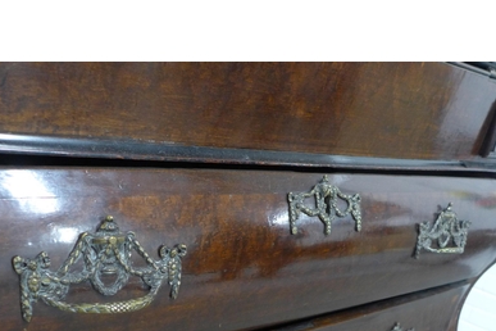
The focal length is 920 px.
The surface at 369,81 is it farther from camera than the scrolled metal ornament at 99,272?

Yep.

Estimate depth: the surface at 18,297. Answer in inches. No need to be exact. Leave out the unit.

30

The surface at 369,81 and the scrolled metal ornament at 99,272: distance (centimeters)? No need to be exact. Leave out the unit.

35

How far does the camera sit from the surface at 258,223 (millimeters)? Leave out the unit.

862

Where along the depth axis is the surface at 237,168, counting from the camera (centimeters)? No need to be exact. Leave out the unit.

87

